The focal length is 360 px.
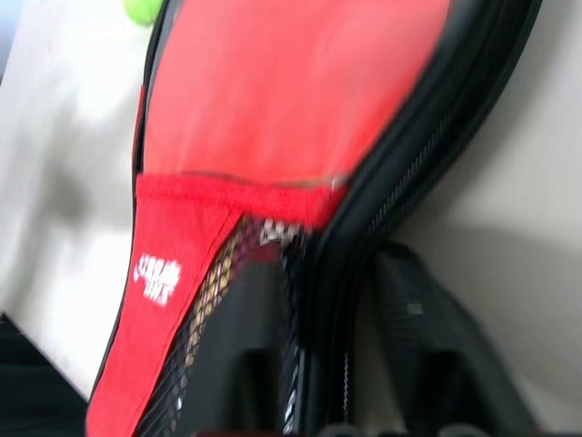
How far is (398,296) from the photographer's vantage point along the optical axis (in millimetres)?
72

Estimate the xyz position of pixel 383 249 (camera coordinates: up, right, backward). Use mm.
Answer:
(-7, 23, -84)

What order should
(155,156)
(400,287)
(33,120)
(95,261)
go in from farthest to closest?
(33,120) → (95,261) → (155,156) → (400,287)

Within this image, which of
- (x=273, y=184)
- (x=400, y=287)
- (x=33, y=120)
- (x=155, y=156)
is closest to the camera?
(x=400, y=287)

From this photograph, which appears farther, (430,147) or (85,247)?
(85,247)

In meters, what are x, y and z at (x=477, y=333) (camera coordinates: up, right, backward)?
(-0.021, 0.035, -0.066)

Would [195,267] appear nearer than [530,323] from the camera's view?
No

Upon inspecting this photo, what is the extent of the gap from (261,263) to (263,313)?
0.056 feet

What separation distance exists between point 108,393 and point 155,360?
0.036 meters

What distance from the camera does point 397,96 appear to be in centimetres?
8.3

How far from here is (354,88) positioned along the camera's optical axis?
9.3 cm

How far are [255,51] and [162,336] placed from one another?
0.102 meters

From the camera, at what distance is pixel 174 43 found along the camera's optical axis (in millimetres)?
158

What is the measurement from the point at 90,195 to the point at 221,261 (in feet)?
0.589

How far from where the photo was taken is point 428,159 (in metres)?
0.081

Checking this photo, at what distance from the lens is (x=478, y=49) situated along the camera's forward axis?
7.7 centimetres

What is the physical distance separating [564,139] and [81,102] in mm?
322

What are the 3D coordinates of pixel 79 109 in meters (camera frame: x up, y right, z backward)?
(0.089, -0.169, -0.289)

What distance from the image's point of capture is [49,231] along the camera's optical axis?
27.7 centimetres

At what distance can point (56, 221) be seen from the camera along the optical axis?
27.2 cm

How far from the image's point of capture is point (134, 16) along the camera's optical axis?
0.789 feet

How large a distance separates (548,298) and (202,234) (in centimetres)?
9.5
